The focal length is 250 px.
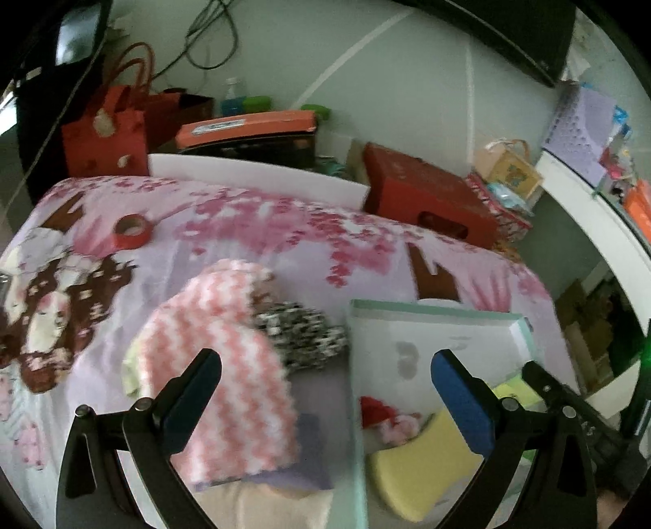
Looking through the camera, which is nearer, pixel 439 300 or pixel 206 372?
pixel 206 372

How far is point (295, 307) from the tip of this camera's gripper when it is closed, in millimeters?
83

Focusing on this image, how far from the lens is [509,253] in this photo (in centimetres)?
55.9

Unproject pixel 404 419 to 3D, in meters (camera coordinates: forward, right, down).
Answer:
(0.172, 0.064, 0.112)

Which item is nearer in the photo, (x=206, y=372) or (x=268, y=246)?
(x=206, y=372)

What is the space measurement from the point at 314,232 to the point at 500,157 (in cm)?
58.2

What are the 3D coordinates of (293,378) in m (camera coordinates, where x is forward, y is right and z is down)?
(0.200, -0.026, 0.083)

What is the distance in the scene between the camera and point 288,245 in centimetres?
30.5

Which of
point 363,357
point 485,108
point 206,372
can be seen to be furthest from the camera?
point 485,108

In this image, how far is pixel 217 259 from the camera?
10.33 inches

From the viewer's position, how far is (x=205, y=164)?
352 mm

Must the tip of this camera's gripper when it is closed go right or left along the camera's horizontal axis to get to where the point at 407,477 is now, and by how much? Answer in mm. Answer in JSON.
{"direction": "right", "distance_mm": 61}

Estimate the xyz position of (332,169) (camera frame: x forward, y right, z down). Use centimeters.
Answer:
(54.4, 1.8, -25.8)

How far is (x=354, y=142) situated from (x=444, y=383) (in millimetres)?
660

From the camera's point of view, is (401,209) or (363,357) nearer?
(363,357)

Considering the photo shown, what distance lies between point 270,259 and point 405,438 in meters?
0.229

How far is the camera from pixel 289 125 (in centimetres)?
31.9

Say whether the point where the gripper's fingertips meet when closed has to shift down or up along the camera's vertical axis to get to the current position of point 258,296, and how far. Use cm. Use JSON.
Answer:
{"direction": "up", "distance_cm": 2.1}

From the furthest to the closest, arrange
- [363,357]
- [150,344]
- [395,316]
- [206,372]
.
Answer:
1. [395,316]
2. [363,357]
3. [150,344]
4. [206,372]

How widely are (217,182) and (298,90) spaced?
1.177ft

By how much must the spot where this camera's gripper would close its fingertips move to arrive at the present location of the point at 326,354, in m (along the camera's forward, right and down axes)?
(0.054, 0.002, 0.022)

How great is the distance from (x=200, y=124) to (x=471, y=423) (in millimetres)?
471

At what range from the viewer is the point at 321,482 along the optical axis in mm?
124

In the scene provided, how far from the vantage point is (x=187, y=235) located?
271 millimetres

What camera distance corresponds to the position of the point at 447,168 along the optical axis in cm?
64.5

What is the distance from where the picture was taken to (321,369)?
8.33 inches

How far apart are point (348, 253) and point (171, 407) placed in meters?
0.284
